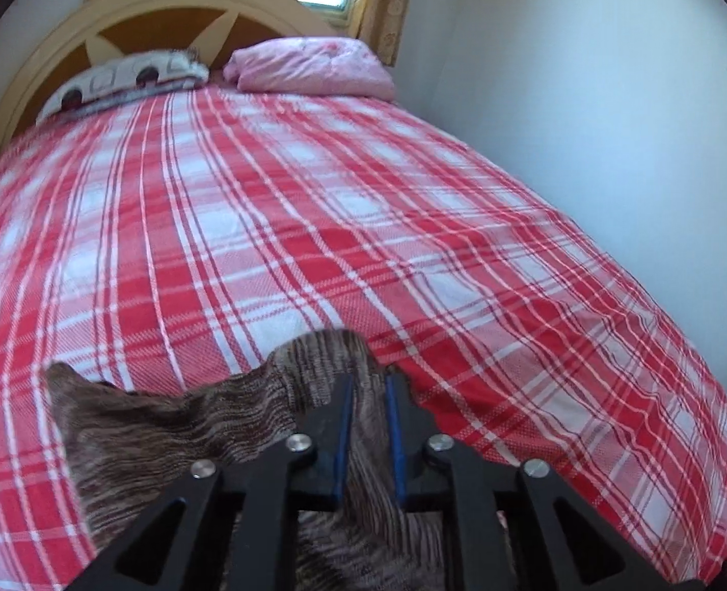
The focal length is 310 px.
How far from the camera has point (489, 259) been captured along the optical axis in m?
0.352

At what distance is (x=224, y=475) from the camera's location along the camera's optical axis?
0.059 m

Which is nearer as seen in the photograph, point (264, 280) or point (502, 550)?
point (502, 550)

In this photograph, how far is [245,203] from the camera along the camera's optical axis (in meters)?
0.325

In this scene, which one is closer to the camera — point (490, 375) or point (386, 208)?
point (490, 375)

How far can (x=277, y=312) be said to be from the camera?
0.755 feet

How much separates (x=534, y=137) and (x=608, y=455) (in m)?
1.498

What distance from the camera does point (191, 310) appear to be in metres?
0.213

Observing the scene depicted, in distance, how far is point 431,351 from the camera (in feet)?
0.777

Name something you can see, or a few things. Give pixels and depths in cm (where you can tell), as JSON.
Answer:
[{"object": "garment", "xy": [173, 431], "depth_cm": 11.0}, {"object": "patterned pillow", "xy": [123, 80]}, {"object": "cream headboard", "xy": [184, 14]}, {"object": "pink pillow", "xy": [311, 67], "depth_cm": 78.9}]

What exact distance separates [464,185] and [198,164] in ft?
1.424

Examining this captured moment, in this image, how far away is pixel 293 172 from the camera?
1.295 feet

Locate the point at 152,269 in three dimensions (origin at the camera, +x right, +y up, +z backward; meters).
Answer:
(-0.188, 0.024, -0.232)

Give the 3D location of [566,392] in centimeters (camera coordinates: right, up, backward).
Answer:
(18.3, -8.6, -22.9)

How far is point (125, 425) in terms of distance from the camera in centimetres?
9.4

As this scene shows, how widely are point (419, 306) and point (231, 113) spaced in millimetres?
618

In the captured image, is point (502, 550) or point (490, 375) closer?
point (502, 550)

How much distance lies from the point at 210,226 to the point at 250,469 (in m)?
0.282
